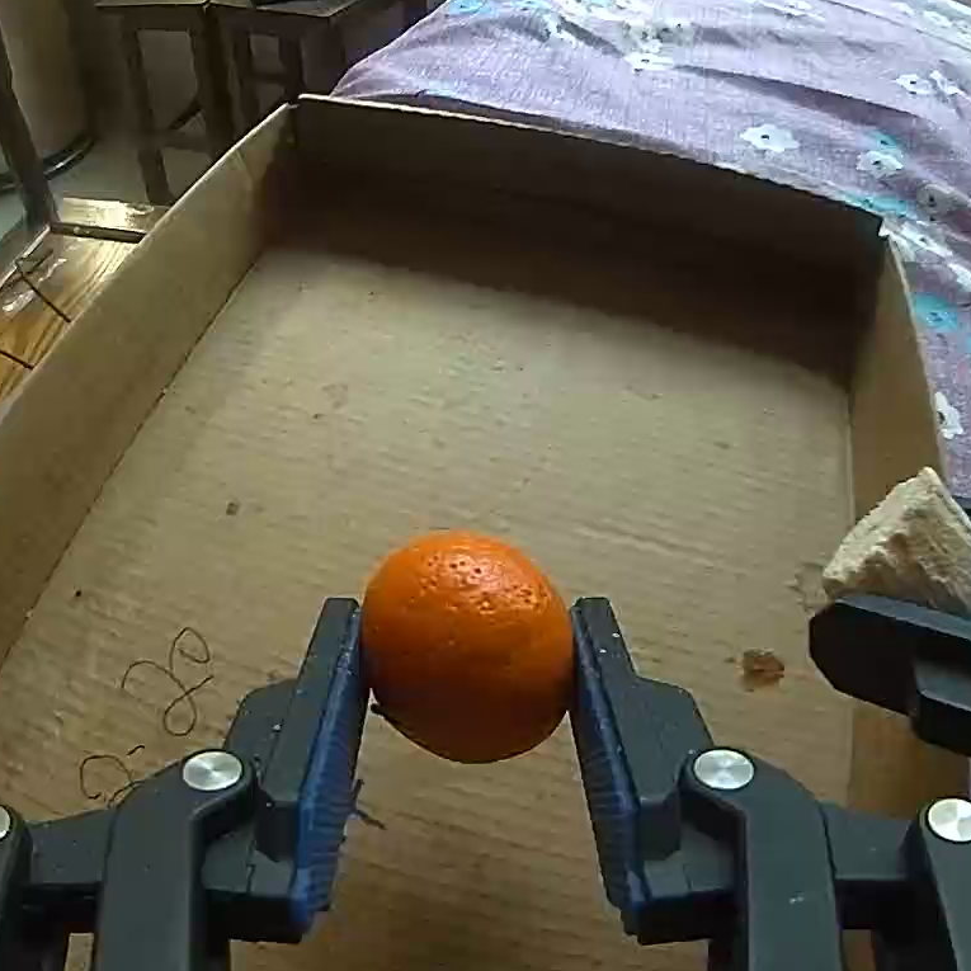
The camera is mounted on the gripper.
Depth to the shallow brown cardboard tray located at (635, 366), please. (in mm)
225 millimetres.
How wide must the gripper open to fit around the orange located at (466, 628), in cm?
About 3.0 centimetres.
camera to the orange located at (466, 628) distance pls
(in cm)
10.4 centimetres or so.
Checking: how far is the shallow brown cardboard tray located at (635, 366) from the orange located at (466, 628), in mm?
Roughly 138 millimetres.
